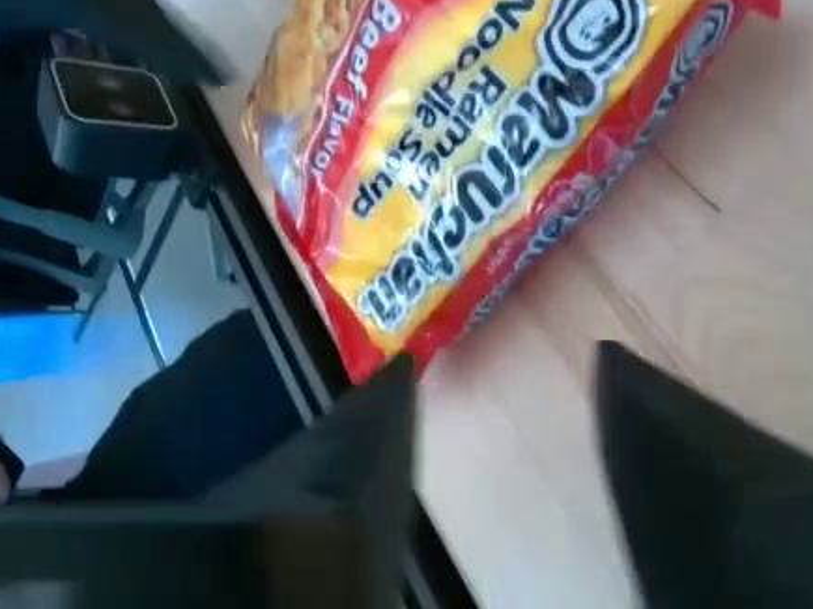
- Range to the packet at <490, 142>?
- 5.0 inches.
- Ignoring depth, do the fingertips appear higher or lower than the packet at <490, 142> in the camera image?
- Lower.
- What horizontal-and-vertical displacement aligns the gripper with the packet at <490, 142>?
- Left: 0.0 inches and up: 1.4 inches.
